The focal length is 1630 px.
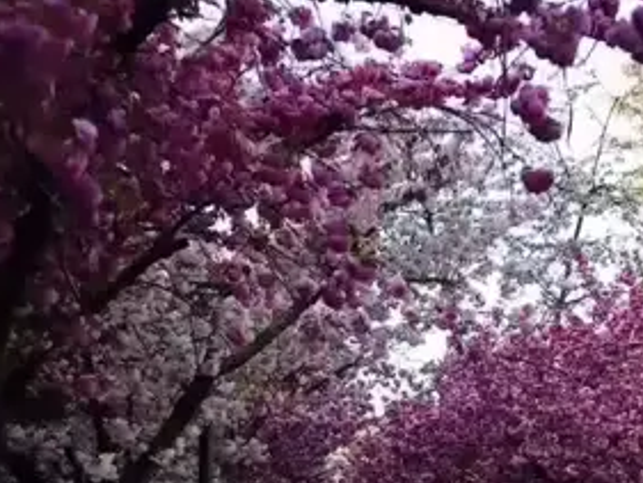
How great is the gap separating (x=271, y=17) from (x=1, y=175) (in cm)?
213

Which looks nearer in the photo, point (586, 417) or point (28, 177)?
point (28, 177)

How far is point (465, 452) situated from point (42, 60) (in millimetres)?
12331

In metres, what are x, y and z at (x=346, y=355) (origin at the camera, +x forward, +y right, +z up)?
(18.43, 0.29, -1.30)

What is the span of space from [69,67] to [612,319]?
37.6ft

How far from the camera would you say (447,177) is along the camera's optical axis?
14.4 meters

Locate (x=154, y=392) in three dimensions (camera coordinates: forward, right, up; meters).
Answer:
(13.75, -1.41, -1.28)

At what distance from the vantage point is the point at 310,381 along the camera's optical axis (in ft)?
59.9

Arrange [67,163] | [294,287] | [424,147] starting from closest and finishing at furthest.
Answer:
[67,163], [294,287], [424,147]

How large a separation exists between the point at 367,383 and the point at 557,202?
388 centimetres

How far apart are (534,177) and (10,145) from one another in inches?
85.4

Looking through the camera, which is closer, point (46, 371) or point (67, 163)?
point (67, 163)

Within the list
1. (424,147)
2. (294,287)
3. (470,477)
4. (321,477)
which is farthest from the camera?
(321,477)

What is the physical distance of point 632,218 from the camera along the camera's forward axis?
86.0 feet

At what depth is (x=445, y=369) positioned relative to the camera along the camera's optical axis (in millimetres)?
18756

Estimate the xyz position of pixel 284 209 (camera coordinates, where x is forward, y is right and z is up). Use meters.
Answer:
(8.98, -0.20, 0.18)

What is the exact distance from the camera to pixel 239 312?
1276 centimetres

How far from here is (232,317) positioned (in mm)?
12810

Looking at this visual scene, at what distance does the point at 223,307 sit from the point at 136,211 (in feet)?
14.2

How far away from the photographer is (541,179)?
670 centimetres

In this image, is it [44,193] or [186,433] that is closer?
[44,193]

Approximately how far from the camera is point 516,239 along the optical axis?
2108 cm

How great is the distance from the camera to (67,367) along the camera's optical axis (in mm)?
11837
